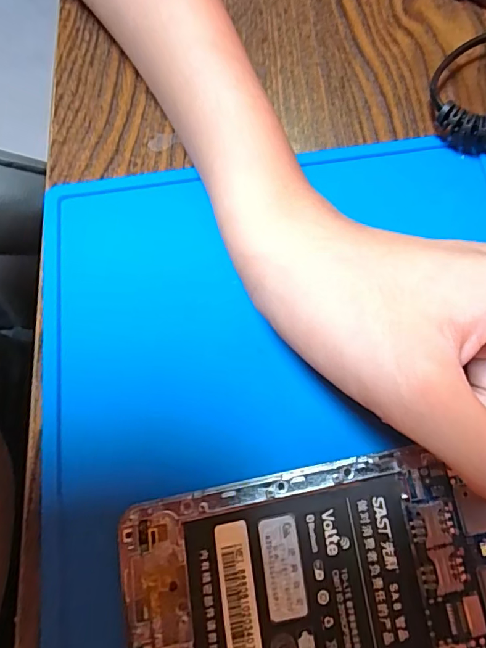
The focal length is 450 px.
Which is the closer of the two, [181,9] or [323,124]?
[181,9]

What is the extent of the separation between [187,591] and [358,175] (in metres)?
0.171

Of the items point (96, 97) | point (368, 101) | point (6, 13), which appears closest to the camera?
point (368, 101)

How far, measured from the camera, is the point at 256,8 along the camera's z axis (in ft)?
0.718

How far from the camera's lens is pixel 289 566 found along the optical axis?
15.3cm

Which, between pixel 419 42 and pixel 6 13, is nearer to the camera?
pixel 419 42

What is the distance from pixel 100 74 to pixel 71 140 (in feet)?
0.126

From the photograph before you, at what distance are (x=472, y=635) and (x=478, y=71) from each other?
9.11 inches

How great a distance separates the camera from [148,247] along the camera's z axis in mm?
204

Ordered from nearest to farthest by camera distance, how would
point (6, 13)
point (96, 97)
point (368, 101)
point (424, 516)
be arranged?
1. point (424, 516)
2. point (368, 101)
3. point (96, 97)
4. point (6, 13)

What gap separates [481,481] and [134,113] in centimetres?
20.4

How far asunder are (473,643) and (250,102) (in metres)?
0.188

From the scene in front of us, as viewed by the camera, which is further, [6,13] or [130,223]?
[6,13]

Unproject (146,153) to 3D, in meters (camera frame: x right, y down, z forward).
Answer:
(-0.040, -0.077, 0.207)

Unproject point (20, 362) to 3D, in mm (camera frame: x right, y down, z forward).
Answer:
(-205, 34, 483)

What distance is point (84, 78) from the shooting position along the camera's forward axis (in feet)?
0.723

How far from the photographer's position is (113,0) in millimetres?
180

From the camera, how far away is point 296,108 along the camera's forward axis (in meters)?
0.201

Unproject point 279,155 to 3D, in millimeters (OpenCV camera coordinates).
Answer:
(13, -55, 143)

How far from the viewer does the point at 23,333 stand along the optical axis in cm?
54.0

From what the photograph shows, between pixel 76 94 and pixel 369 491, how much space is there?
0.700ft

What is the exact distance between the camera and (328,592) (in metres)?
0.149

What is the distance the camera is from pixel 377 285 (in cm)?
11.7
